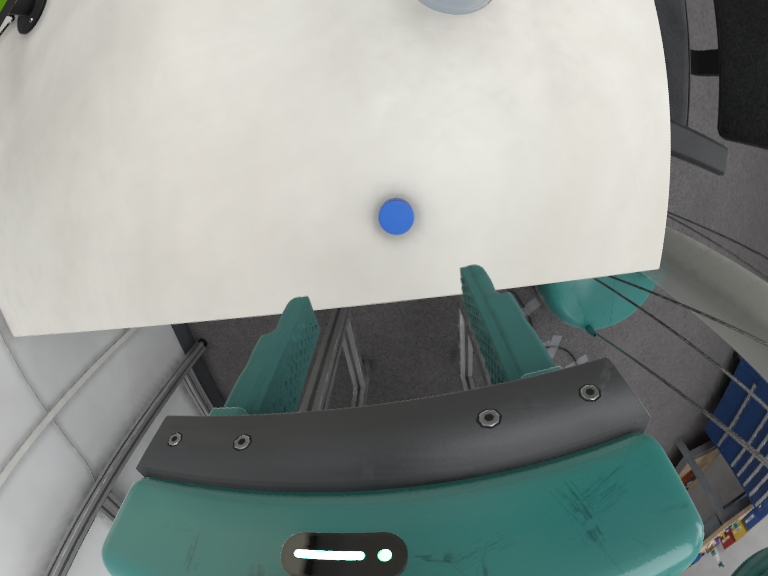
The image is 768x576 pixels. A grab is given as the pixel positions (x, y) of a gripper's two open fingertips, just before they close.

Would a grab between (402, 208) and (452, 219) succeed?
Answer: No

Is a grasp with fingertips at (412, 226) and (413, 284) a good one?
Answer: No

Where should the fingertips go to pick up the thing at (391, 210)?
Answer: [[369, 214], [423, 213]]

